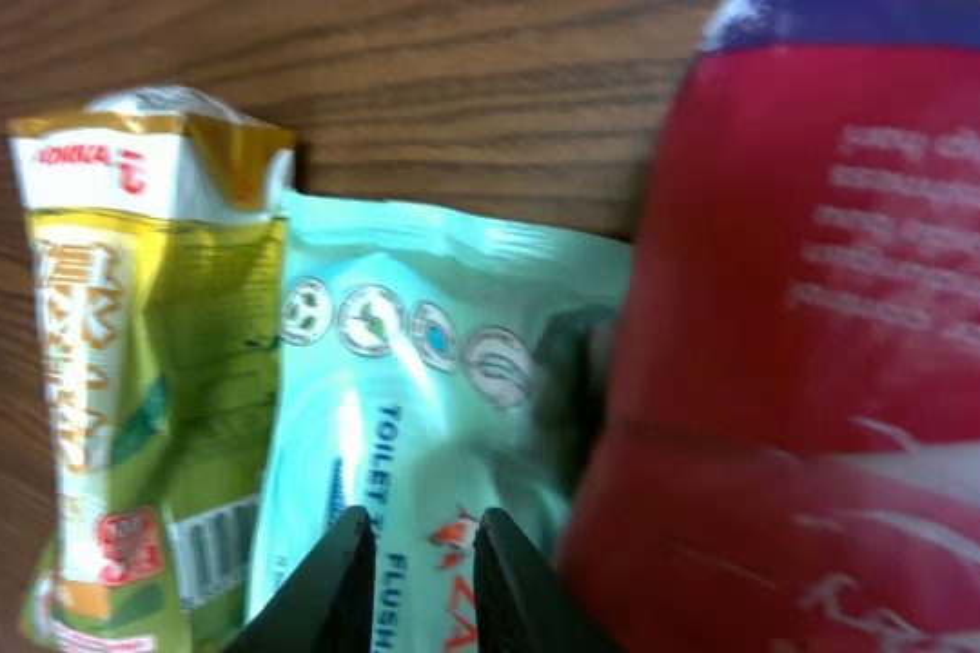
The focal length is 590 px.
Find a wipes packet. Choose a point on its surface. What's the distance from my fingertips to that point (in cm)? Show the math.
Where the fingertips would meet: pixel (420, 540), depth ≈ 9.5 cm
Wipes packet: pixel (445, 307), depth ≈ 11.0 cm
Ahead = object depth - fingertip depth = 11.0 - 9.5 = 1.5 cm
Right of the fingertips ≈ 0.5 cm
Down from the fingertips ≈ -3.8 cm
Distance = √(ahead² + right² + down²) = √(1.5² + 0.5² + (-3.8)²) = 4.1 cm
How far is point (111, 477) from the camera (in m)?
0.12
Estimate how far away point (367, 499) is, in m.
0.11
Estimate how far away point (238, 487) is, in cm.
13.9
